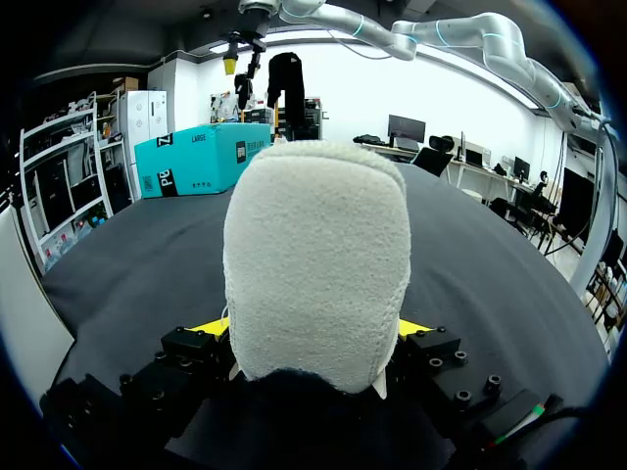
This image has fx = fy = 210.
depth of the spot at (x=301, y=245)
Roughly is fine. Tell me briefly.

5 centimetres or so.

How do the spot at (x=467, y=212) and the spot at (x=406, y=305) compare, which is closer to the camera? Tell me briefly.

the spot at (x=406, y=305)

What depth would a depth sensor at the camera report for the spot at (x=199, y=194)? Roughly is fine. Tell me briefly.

Roughly 41 centimetres.

